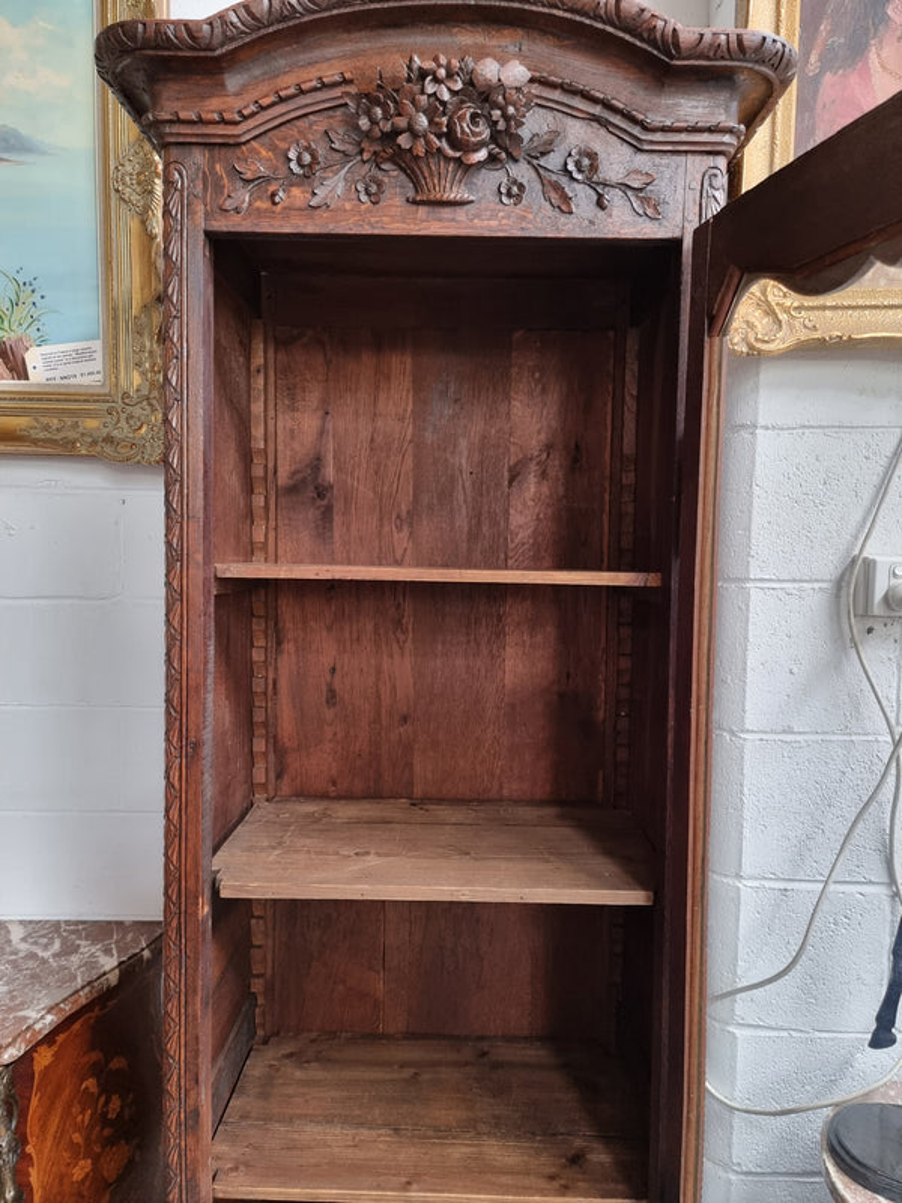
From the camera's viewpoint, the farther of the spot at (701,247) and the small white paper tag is the small white paper tag.
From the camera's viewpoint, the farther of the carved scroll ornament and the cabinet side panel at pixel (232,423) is the cabinet side panel.
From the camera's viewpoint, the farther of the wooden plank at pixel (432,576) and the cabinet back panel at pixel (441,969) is the cabinet back panel.
